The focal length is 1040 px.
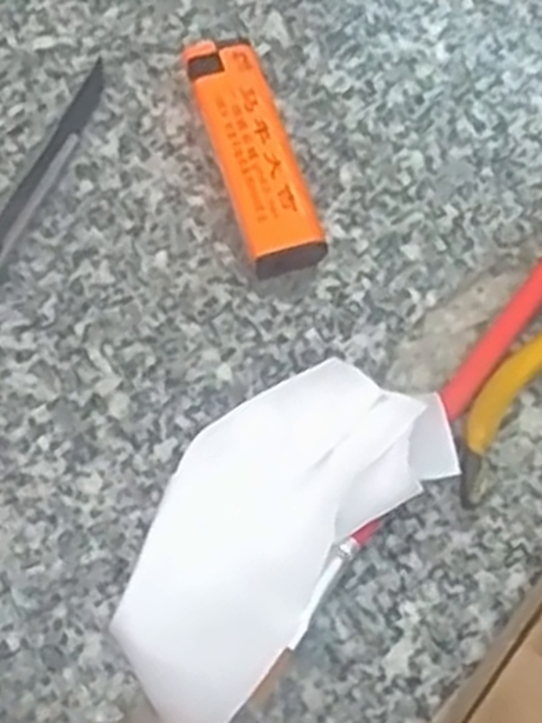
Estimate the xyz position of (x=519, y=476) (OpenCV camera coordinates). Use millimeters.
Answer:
(70, 32, 290)

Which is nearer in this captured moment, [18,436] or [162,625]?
[162,625]

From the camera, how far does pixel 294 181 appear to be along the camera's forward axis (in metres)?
0.317

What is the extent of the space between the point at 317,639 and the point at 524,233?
0.140m

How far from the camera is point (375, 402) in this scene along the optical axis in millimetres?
273

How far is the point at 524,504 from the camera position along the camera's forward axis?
28.7cm

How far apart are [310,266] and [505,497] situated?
0.090m

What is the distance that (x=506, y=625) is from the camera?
0.271m

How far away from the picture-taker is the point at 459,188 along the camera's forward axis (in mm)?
330

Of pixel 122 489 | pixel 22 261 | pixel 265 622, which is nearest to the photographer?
pixel 265 622

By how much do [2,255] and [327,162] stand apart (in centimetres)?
10.5

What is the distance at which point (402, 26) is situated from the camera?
14.01 inches

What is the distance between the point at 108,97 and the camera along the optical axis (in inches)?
13.55

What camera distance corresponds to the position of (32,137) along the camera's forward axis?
338mm

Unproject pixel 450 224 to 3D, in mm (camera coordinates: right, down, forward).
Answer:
(55, -42, 325)

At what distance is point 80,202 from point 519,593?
176 mm

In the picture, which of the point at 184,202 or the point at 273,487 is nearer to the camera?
the point at 273,487

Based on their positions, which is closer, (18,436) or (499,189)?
(18,436)

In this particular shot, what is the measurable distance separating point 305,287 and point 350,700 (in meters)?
0.121

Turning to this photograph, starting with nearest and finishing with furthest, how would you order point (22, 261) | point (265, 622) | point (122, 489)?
1. point (265, 622)
2. point (122, 489)
3. point (22, 261)

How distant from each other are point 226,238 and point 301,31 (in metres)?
0.083

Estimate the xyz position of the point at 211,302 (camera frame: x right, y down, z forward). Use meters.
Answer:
(-0.018, -0.017, 0.314)

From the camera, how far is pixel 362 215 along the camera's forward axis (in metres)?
0.326
